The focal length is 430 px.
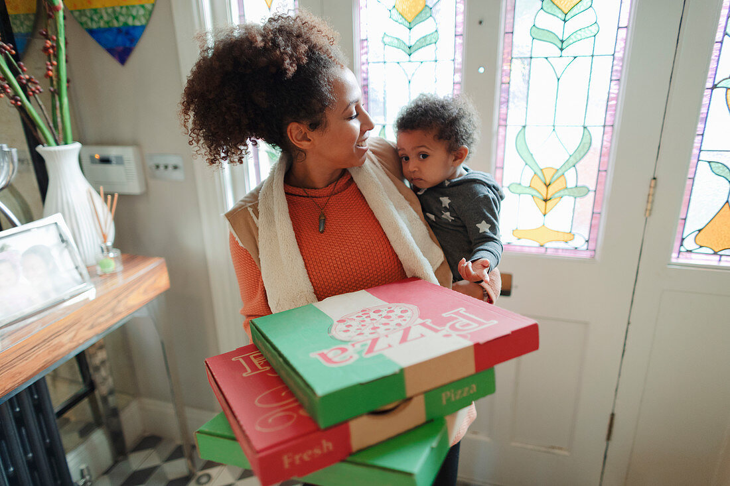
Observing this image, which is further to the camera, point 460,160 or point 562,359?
point 562,359

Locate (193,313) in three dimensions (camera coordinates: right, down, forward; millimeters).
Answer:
(-703, 288, 1745)

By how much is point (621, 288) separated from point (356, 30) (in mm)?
1138

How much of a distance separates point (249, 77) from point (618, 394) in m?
1.46

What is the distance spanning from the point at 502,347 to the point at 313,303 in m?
0.35

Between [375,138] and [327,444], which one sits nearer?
[327,444]

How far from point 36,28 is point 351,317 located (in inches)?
60.1

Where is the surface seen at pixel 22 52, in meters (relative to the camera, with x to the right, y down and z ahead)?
(-1.14, -0.63, 1.42)

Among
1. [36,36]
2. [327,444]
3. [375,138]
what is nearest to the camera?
[327,444]

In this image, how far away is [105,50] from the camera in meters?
1.50

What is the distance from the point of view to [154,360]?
1.85m

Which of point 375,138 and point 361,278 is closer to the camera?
point 361,278

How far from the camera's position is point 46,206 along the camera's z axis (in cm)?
133

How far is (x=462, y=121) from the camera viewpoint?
1.03m

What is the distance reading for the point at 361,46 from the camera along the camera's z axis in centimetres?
134

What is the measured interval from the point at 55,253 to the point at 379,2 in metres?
1.16

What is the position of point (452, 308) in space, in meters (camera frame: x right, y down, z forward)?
(0.15, 0.11, 0.73)

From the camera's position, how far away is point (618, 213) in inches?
48.9

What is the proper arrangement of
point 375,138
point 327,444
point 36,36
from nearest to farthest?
point 327,444, point 375,138, point 36,36

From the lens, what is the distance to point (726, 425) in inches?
51.8

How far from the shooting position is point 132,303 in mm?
1321

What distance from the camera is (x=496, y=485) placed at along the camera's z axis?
5.28ft

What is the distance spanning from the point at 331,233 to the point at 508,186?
2.19ft
